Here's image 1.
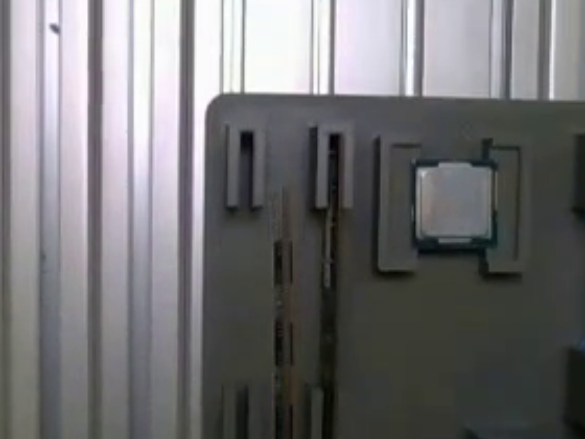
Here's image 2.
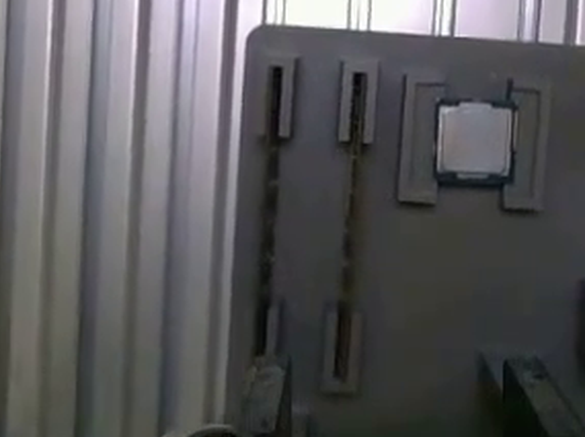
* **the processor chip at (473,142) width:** 1.3in
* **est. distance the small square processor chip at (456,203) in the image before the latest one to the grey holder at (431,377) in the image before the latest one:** 3.0in
